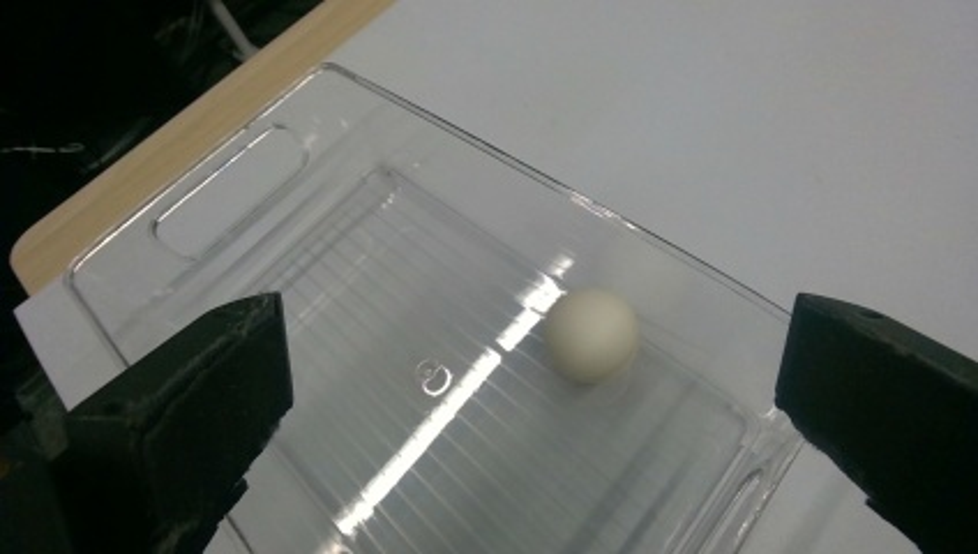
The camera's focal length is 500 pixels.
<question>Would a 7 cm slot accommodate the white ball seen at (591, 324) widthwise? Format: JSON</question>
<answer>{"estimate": true}</answer>
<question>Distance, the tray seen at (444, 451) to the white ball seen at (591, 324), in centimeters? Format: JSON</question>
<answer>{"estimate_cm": 8.7}</answer>
